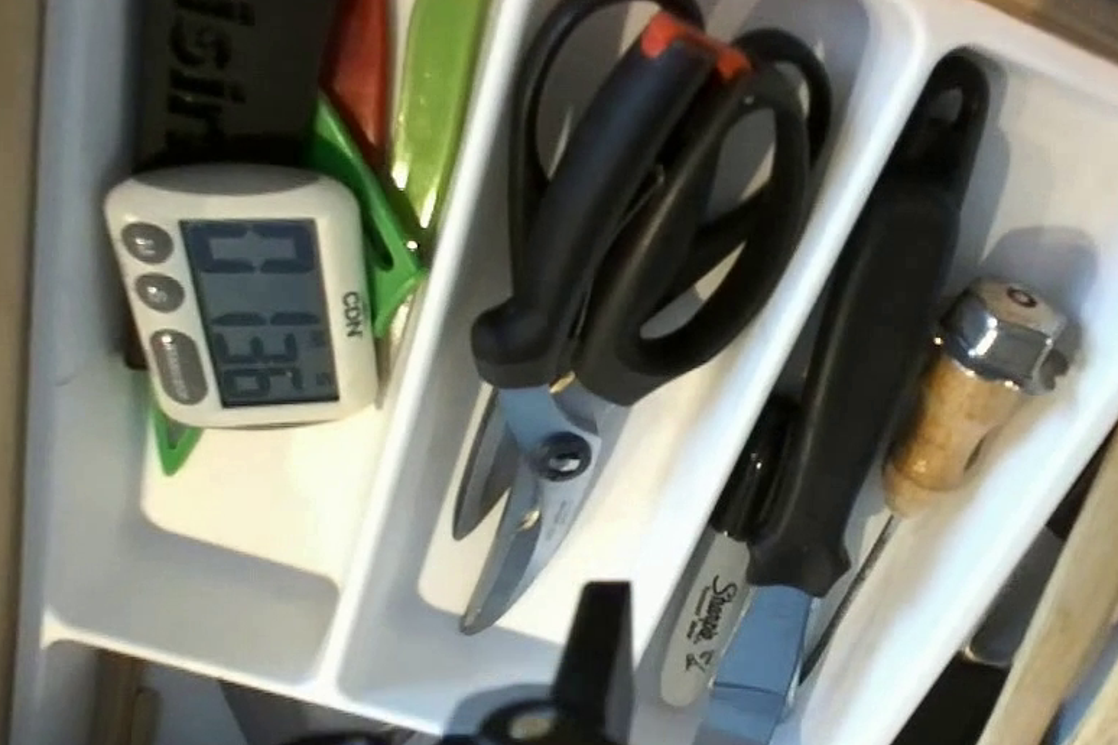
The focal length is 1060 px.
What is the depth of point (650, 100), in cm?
24.3
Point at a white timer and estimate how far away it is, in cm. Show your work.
Location: (246, 296)
Opposite edges: (128, 308), (365, 282)
Size in the image = sqrt((365 - 128)**2 + (308 - 282)**2) = 238 px
Physical size ~ 6.3 cm
Depth = focal length * physical size / size in the image = 1060 * 6.3 / 238 = 28.1 cm
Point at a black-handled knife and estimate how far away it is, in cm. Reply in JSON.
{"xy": [861, 327], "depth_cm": 30.3}
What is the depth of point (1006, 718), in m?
0.355
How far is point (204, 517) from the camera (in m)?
0.372
